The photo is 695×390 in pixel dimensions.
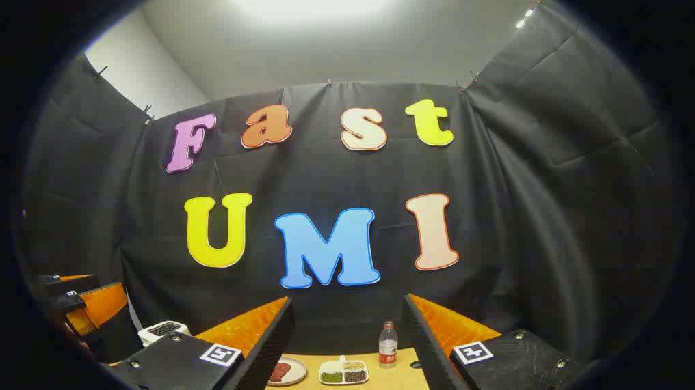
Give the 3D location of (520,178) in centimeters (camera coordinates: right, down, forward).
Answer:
(69.7, -8.9, 68.5)

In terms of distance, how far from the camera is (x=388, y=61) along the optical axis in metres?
2.073

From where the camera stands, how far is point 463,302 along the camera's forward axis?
0.671 metres

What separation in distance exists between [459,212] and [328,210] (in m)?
0.511

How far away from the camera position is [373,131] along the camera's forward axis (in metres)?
0.936

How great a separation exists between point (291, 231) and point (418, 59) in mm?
2512

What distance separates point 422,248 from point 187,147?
1172 mm

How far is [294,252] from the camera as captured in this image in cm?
75.1

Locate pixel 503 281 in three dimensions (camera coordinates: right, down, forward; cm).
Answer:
(62.3, 37.8, 65.0)

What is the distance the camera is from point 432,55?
191.6cm

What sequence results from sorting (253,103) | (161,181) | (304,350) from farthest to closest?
(253,103), (161,181), (304,350)

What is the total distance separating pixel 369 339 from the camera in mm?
651

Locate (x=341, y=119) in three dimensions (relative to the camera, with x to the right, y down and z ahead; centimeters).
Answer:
(-2.9, -39.1, 95.7)

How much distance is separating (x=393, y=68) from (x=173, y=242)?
8.927 feet

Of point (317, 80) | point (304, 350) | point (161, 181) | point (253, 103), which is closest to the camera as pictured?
point (304, 350)

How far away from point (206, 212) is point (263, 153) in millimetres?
370

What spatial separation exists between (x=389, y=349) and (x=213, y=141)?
120.0cm

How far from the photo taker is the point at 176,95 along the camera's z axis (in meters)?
1.789

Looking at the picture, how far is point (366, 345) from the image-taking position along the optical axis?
0.643m

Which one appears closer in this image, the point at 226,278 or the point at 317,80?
the point at 226,278

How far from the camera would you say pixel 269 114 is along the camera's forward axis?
954 mm

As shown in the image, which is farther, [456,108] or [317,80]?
[317,80]

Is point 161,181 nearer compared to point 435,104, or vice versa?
point 161,181
